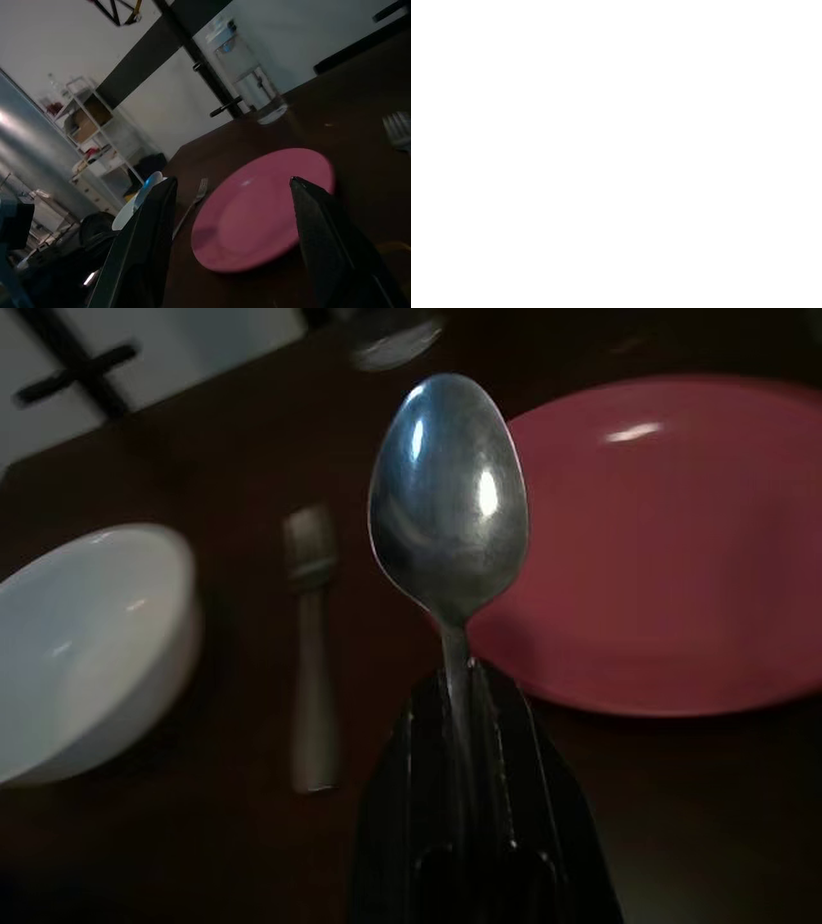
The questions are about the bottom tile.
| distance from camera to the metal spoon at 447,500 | 12 cm. |
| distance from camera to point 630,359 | 33 cm. |
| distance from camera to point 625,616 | 21 cm. |
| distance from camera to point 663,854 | 16 cm. |
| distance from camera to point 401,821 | 7 cm. |
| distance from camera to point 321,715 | 23 cm. |
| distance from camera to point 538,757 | 8 cm. |
